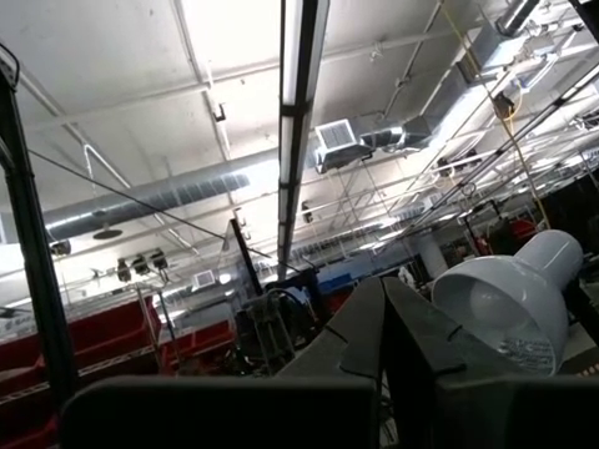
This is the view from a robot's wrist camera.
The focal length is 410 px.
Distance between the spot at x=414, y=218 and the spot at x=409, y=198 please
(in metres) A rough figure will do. 0.3
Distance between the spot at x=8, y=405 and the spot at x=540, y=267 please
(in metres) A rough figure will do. 3.4
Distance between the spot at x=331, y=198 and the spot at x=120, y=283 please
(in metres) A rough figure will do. 2.7
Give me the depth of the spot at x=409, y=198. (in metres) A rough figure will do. 5.1
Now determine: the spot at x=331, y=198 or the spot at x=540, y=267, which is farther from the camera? spot at x=331, y=198
